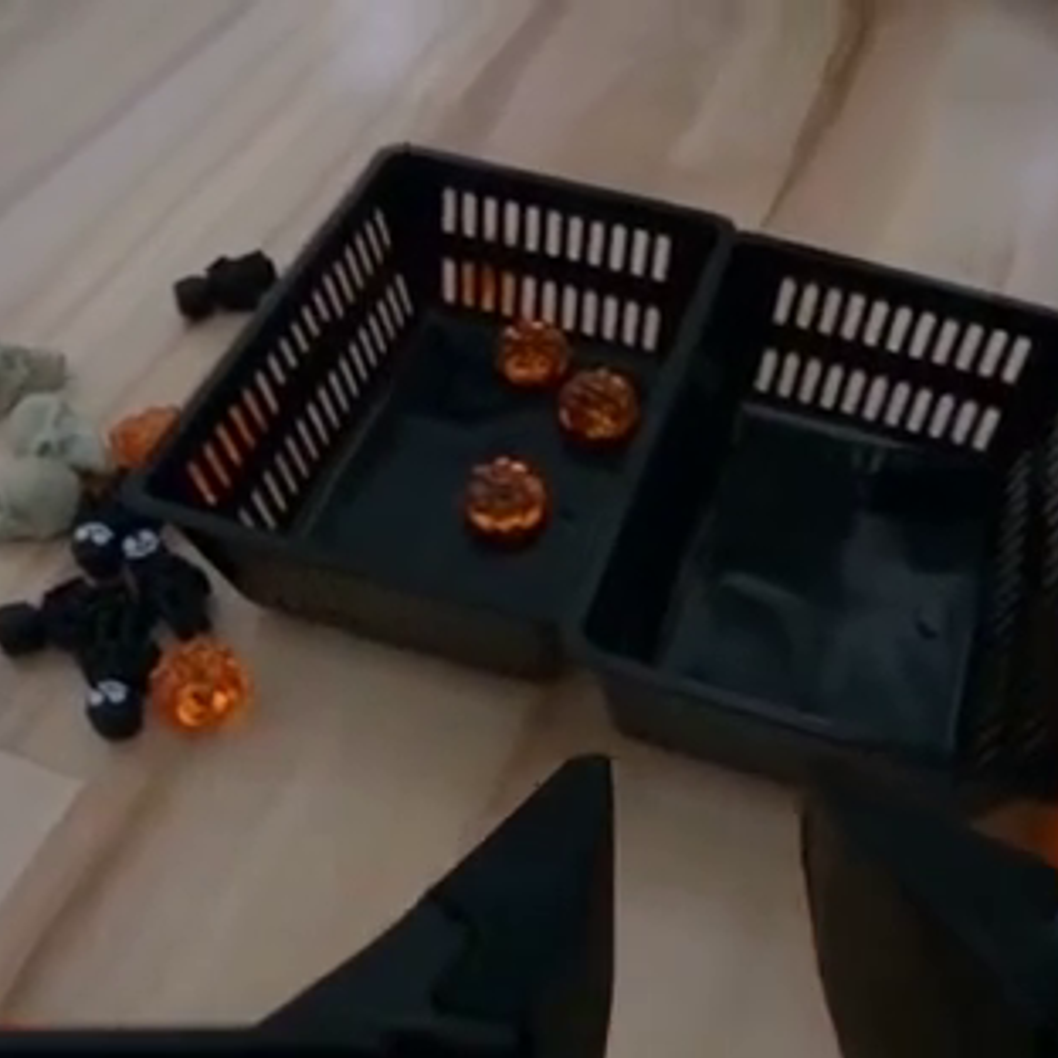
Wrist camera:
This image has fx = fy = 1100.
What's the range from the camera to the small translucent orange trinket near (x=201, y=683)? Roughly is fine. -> Around 11 in.
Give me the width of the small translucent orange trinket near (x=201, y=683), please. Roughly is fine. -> Somewhere near 1 in.
